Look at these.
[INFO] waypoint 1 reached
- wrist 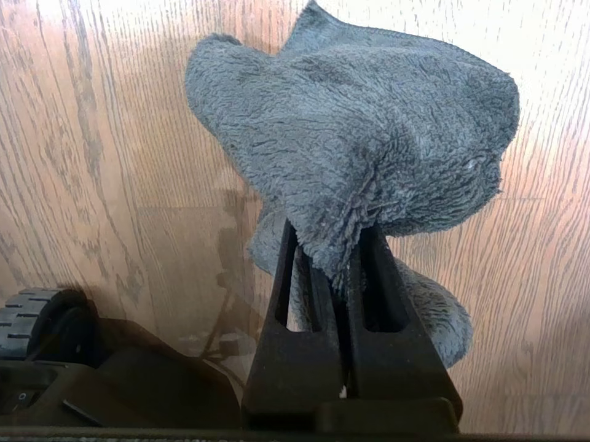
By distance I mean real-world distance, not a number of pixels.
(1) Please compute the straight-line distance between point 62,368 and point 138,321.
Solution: 18.9 cm
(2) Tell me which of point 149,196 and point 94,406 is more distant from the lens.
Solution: point 149,196
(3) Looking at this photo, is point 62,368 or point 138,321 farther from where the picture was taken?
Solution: point 138,321
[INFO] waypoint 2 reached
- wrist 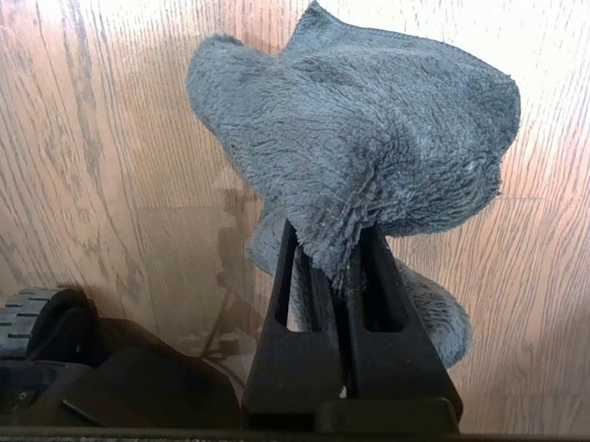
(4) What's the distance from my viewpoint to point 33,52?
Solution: 44.1 cm
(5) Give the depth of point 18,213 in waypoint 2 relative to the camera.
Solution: 51.3 cm
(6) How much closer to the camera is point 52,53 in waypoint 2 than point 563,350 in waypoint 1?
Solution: 8.2 cm
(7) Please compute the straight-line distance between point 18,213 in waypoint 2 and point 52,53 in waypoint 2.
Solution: 21.1 cm
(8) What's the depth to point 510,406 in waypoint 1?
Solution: 56.2 cm
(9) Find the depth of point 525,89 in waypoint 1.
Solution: 40.5 cm
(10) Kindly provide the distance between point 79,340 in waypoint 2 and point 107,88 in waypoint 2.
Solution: 31.6 cm
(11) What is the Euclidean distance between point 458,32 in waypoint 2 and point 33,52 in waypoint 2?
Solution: 45.6 cm
